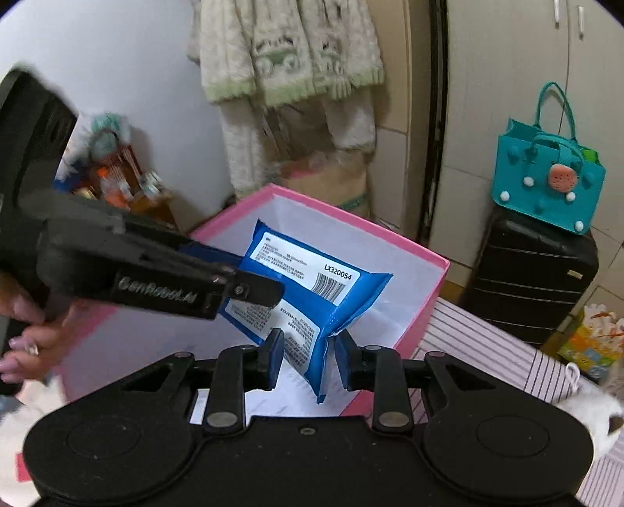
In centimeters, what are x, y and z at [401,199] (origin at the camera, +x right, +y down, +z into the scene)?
(39.5, -30.1, 114.9)

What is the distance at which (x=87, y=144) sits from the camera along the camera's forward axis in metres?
0.750

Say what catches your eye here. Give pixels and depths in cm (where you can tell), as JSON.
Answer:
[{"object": "box", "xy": [424, 312]}, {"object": "pack", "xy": [312, 296], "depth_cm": 15.5}]

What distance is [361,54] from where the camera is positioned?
691mm

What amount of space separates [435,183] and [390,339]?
0.777 meters

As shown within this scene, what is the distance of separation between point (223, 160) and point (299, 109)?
0.484 meters

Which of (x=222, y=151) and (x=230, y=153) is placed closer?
(x=230, y=153)

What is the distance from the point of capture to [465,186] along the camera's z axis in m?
0.813

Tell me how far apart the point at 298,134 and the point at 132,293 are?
129.0cm

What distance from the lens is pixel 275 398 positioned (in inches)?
9.78

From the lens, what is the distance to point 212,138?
1.247 meters

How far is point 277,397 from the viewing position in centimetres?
25.0

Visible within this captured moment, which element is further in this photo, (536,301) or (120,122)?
(120,122)

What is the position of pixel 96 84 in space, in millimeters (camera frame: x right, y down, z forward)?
(-823, -731, 730)

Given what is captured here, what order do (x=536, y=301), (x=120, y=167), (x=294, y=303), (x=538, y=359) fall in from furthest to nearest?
1. (x=120, y=167)
2. (x=536, y=301)
3. (x=538, y=359)
4. (x=294, y=303)

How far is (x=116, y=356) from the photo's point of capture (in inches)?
9.15

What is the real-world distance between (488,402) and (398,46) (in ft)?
3.463

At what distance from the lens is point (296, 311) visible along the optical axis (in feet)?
0.514
